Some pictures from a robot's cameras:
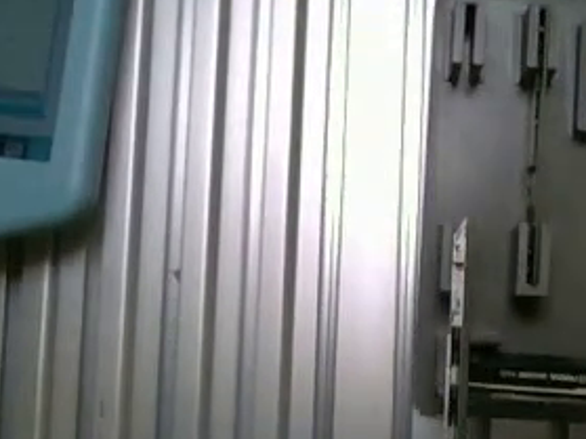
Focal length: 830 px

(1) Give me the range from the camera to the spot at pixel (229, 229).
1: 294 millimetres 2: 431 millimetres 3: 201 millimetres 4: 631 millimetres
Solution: 2
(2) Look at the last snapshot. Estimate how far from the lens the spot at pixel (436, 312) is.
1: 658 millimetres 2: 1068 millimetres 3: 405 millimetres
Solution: 3
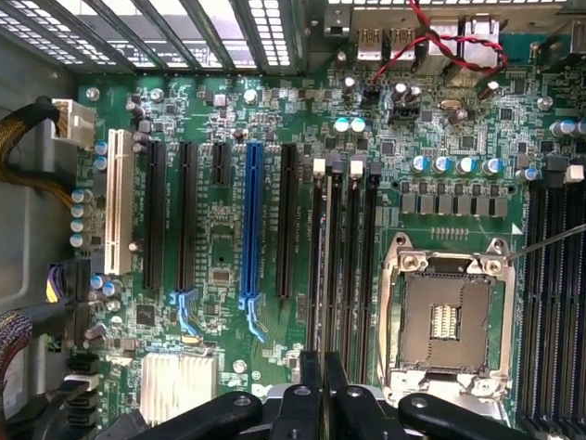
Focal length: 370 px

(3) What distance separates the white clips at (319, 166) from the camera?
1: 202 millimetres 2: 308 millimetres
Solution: 1
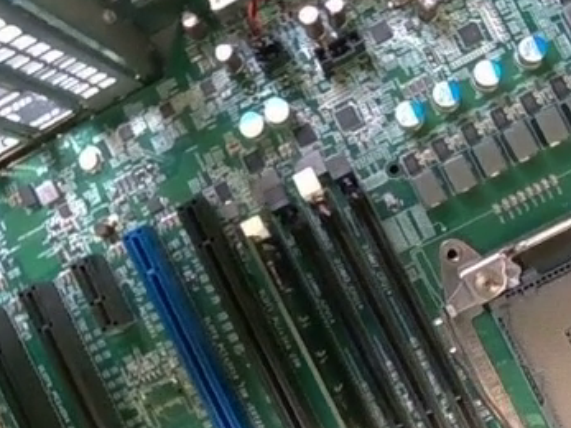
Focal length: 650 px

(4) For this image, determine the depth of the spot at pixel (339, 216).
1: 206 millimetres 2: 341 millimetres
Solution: 1
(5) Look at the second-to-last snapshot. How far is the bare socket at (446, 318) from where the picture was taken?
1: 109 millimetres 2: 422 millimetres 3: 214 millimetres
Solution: 3
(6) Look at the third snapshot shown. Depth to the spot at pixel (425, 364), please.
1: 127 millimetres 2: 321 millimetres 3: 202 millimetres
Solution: 3
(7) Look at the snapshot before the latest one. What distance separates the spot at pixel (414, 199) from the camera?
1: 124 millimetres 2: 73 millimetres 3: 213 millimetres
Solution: 3
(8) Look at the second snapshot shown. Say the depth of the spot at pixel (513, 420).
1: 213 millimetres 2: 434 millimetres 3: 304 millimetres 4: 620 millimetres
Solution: 1
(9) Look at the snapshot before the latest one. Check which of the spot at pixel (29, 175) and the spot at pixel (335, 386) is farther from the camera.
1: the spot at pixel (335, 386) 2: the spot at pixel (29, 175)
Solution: 2
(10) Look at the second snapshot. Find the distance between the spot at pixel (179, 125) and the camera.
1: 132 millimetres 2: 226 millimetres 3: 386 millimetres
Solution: 2
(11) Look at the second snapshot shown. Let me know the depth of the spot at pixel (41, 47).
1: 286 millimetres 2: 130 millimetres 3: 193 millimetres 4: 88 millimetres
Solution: 3
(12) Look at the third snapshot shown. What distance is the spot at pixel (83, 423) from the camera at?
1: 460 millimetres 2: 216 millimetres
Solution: 2
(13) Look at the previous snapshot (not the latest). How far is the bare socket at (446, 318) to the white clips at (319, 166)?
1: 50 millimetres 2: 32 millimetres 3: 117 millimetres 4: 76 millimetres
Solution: 3
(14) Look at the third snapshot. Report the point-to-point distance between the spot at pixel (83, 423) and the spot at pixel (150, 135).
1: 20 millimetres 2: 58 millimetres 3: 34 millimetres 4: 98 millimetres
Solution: 4
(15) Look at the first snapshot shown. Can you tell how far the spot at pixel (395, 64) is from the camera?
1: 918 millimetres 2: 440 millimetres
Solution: 2
